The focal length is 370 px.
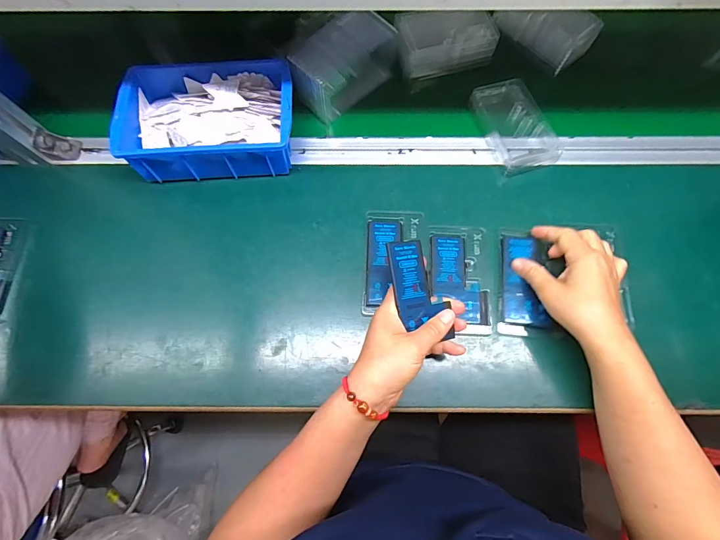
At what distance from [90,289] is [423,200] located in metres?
0.408

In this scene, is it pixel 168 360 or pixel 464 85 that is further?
pixel 464 85

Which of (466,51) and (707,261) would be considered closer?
(707,261)

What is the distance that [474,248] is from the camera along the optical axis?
0.432m

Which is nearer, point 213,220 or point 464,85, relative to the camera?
point 213,220

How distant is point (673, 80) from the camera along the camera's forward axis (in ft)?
2.349

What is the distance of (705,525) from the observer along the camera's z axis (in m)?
0.298

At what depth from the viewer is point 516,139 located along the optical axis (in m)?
0.490

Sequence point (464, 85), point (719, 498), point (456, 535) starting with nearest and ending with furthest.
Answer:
point (456, 535), point (719, 498), point (464, 85)

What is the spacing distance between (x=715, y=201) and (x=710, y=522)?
1.180 ft

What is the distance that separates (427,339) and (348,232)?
0.569 feet

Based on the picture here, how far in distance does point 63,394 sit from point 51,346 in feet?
0.191

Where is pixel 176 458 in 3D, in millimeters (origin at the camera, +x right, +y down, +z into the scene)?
(-498, 510, 1001)

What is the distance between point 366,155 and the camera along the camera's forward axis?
0.488 meters

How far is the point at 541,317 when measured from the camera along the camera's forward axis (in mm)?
404

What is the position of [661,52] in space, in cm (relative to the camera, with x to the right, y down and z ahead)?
(56.0, -40.4, 68.4)

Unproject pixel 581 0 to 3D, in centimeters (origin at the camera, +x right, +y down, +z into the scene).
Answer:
(18.8, -22.9, 31.4)

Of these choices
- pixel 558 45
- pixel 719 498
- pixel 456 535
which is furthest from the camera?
pixel 558 45

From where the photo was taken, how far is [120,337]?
40.9 centimetres

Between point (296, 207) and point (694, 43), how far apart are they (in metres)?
0.828

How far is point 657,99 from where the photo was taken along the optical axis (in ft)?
2.401

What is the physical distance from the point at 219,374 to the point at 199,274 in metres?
0.119

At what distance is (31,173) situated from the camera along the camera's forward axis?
0.469 meters
